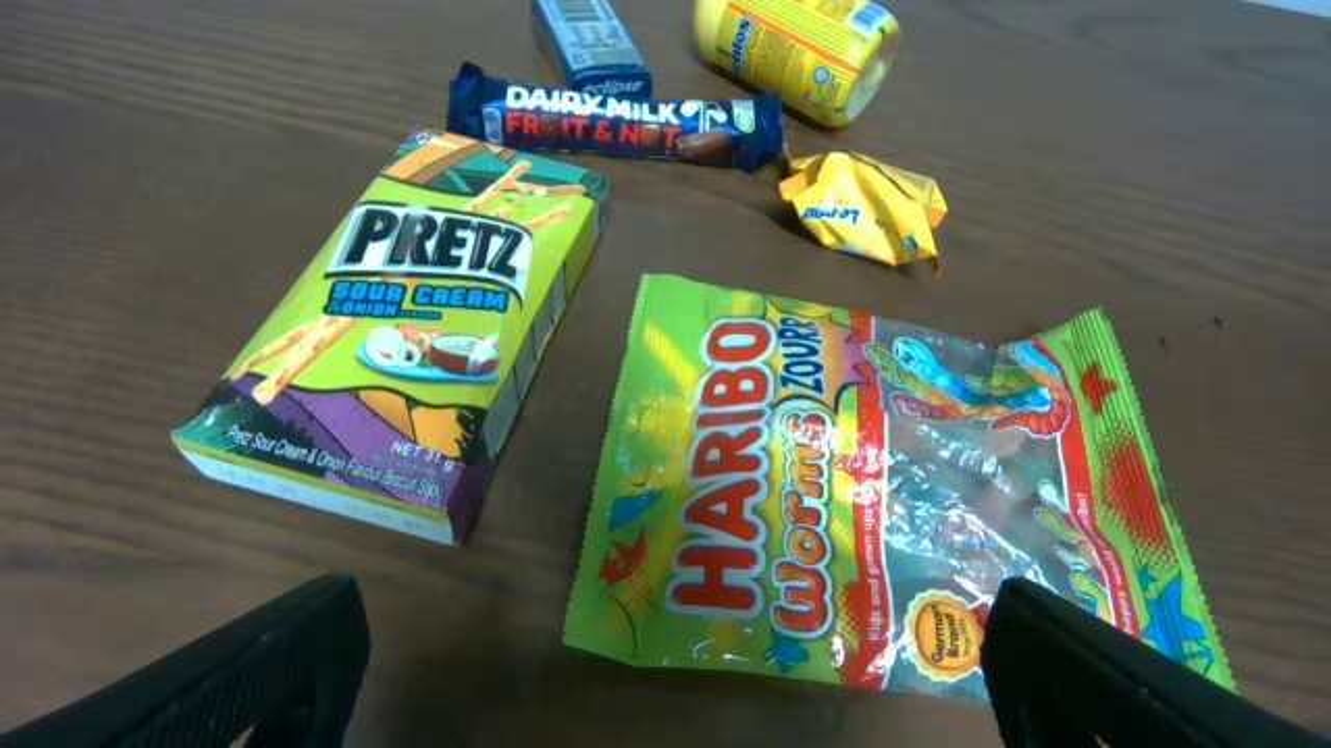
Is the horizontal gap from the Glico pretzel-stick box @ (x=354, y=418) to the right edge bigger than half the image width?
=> yes
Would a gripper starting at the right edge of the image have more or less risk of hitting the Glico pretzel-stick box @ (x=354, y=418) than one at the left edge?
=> less
